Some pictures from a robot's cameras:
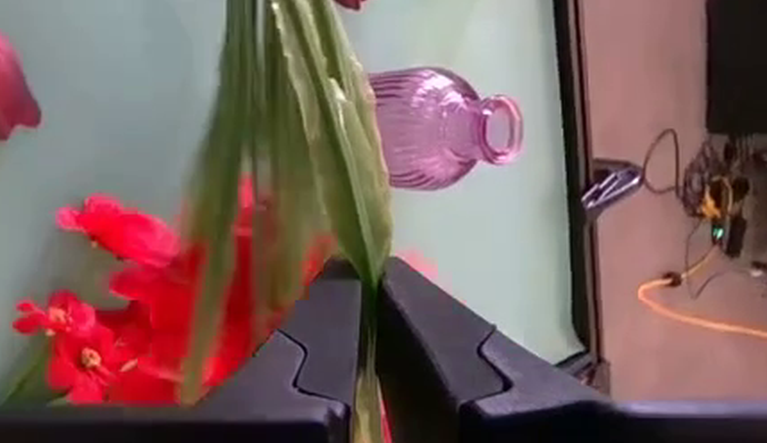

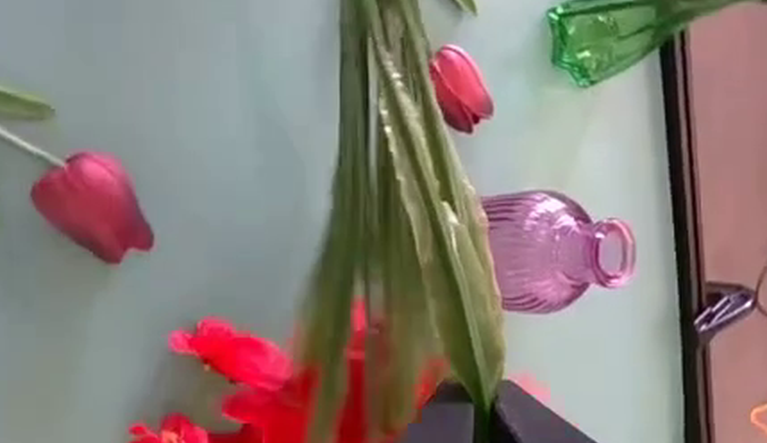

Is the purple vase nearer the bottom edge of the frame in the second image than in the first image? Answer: yes
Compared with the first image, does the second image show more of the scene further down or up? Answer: up
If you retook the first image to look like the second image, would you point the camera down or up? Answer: up
